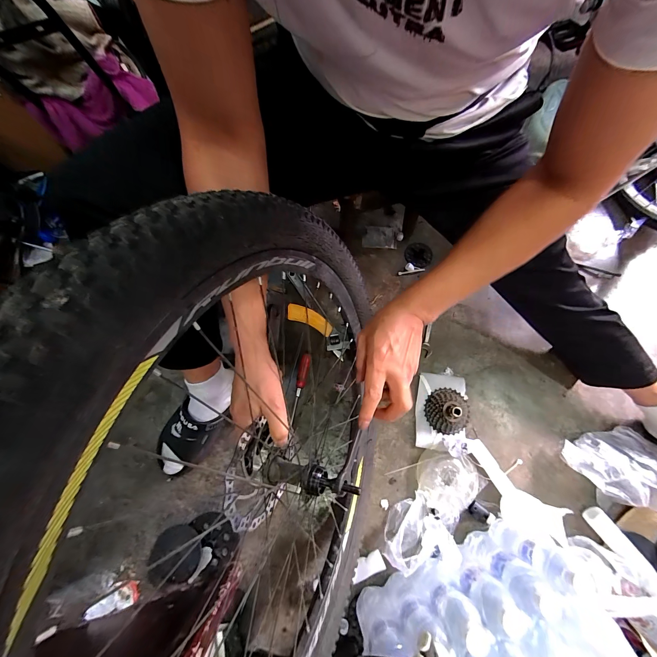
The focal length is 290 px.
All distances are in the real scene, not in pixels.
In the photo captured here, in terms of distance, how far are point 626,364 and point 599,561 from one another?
0.413 meters

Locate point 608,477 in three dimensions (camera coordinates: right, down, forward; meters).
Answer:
(0.590, 0.313, 0.602)

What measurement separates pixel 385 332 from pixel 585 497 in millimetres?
692

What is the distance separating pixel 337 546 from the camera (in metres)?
0.521

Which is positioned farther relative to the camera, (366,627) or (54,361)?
(366,627)

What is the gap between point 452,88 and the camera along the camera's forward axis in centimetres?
29.6

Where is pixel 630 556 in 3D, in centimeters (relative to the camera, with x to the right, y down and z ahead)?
(61.7, 46.6, 58.5)

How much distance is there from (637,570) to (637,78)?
2.779 ft

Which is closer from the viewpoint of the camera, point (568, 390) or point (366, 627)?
point (366, 627)

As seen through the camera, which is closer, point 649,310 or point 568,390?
point 568,390

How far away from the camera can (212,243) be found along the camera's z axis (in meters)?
0.194

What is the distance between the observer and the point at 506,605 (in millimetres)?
445

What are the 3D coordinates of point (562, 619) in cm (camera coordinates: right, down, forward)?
(34.7, 43.0, 42.4)

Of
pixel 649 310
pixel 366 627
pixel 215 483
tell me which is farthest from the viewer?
pixel 649 310

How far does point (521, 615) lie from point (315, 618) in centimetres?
30.9

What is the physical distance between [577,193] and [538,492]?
660mm

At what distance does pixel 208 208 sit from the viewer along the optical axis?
7.79 inches

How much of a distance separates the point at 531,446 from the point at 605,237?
637 millimetres

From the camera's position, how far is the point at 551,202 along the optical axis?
314 millimetres

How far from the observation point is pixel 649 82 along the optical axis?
220 mm

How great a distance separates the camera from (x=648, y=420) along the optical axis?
67.1 cm

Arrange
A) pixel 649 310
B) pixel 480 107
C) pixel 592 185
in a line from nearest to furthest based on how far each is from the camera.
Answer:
pixel 592 185 → pixel 480 107 → pixel 649 310

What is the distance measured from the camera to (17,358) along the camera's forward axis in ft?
0.367
